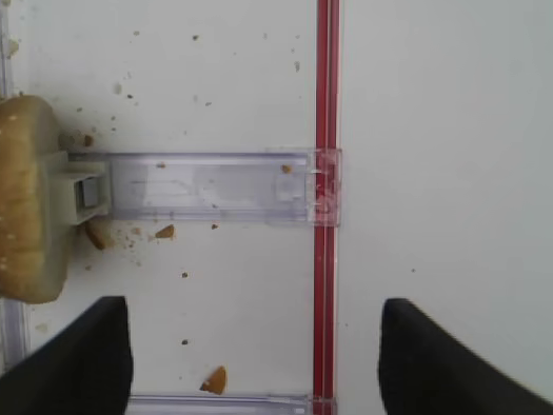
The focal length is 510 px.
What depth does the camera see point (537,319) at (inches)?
10.6 inches

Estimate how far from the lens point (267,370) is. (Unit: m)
0.276 metres

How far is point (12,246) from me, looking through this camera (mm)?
183 millimetres

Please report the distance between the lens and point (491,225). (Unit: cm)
26.0 centimetres

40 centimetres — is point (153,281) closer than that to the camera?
yes

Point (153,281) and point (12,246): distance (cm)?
9.3 centimetres

